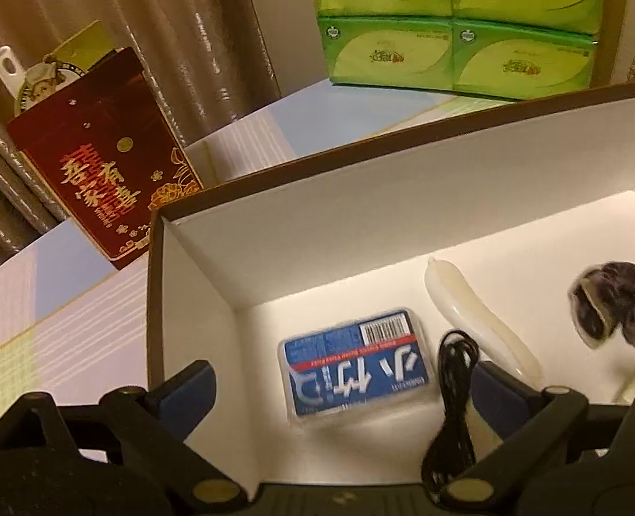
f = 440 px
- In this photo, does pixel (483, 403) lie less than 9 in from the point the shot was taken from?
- Yes
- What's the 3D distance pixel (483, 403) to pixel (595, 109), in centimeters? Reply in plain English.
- Between pixel (483, 403) and pixel (595, 109), the distance is 20.5 cm.
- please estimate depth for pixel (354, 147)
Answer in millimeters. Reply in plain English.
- From the lens, pixel (354, 147) is about 215 mm away.
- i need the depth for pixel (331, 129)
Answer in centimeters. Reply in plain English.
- Pixel (331, 129) lies at roughly 40.8 cm from the camera.
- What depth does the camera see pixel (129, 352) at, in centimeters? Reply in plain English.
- Pixel (129, 352) appears at a camera distance of 31.0 cm.
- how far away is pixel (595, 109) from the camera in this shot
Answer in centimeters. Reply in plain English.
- Seen from the camera, pixel (595, 109) lies at a depth of 21.4 cm.
